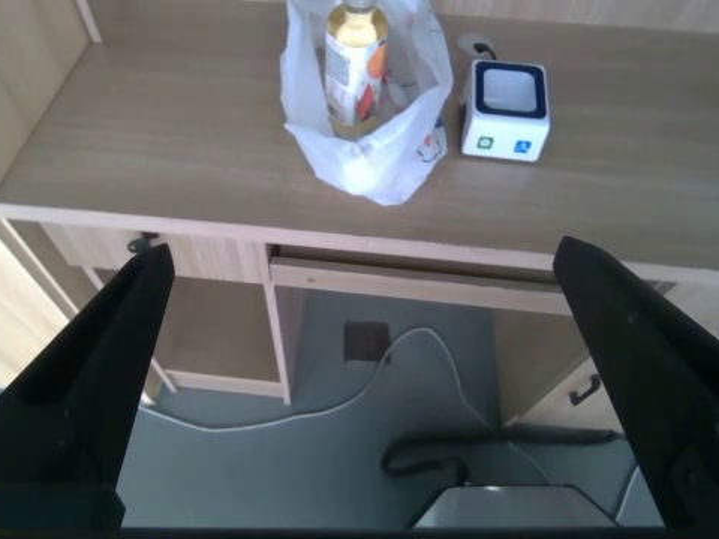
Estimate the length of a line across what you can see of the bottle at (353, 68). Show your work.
Physical span: about 6.6 cm
Endpoints: (326, 67), (384, 70)
Span in pixels = sqrt((384 - 326)^2 + (70 - 67)^2) = 58 px
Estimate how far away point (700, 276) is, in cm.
50.9
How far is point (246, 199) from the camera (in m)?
0.555
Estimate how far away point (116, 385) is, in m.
0.097
